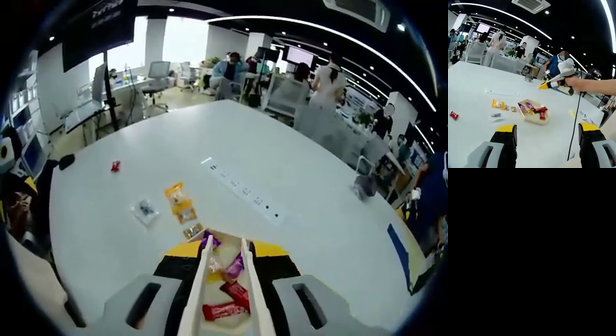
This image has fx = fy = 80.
the spot at pixel (492, 93) z distance from camera	0.500 m
extra depth of the spot at pixel (509, 89) over the spot at pixel (492, 121)	0.354 m
viewer distance to the container at (533, 115)	0.465 m
nearer the camera, the spot at pixel (545, 58) or the spot at pixel (540, 111)	The spot at pixel (540, 111)
camera depth of the spot at pixel (578, 84)	0.308 m
camera-to-spot at pixel (548, 90) distance	1.098 m
point-to-point distance the spot at pixel (540, 111)–the container at (533, 115)	0.056 m
